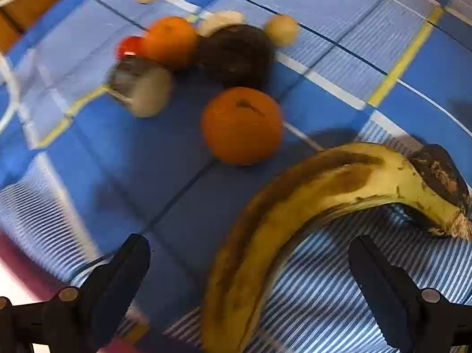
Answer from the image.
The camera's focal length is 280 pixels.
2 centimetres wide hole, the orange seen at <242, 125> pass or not nope
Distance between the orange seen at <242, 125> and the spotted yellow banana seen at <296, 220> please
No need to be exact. 5 centimetres
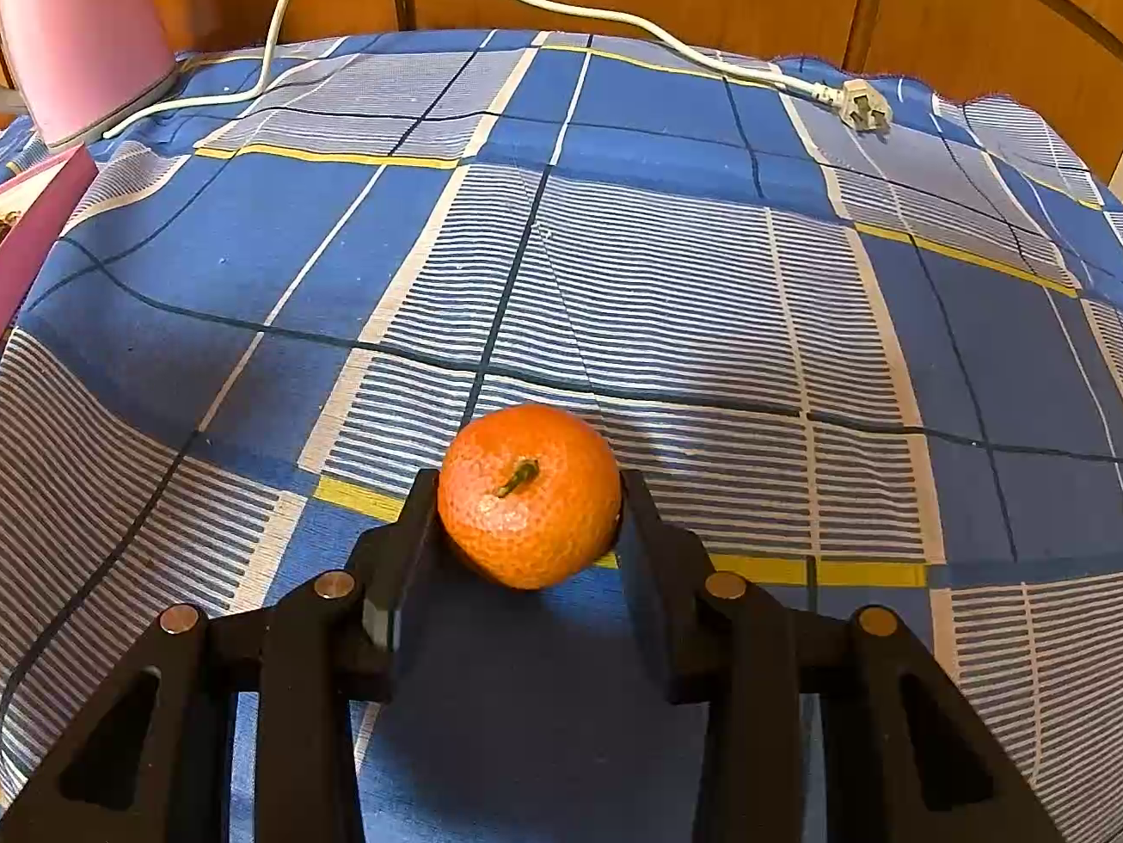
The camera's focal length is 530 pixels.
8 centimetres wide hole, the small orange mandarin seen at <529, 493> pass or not yep
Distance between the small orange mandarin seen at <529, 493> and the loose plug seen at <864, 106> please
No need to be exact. 31 centimetres
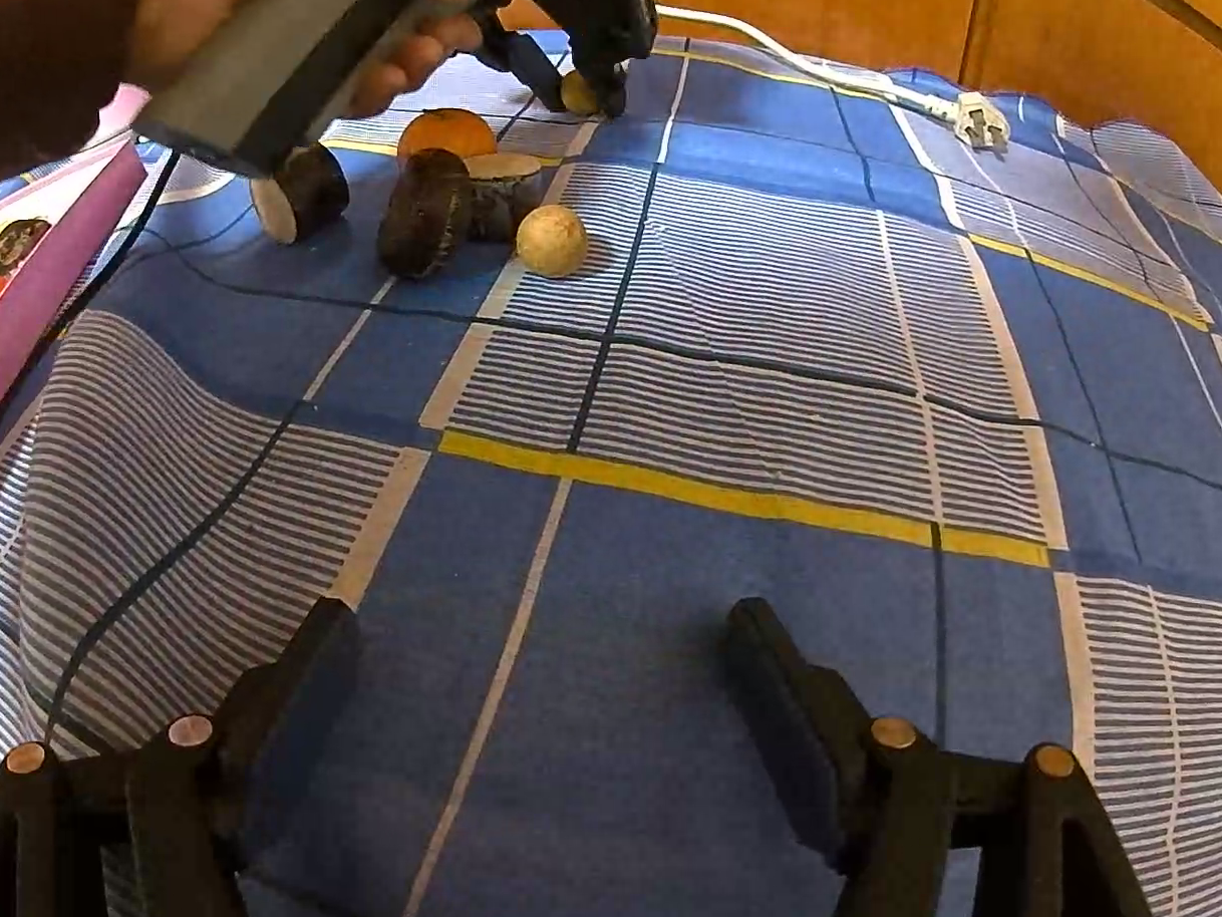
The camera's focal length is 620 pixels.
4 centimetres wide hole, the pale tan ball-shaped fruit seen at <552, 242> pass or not yep
